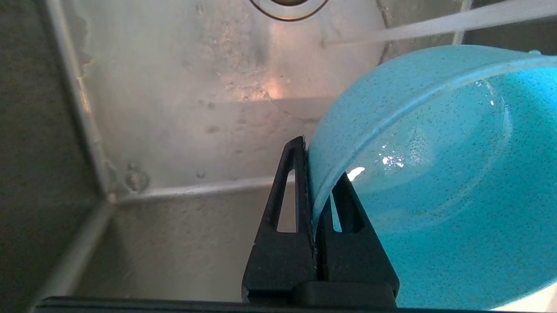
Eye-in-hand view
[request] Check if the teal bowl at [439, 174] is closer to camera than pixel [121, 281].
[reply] Yep.
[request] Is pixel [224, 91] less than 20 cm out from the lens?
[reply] Nope.
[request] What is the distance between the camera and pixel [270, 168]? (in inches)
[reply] 16 in.
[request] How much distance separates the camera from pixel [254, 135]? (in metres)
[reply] 0.38 m.
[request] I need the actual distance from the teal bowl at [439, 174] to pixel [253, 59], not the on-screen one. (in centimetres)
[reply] 26 cm.
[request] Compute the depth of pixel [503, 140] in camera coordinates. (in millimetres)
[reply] 136 mm.
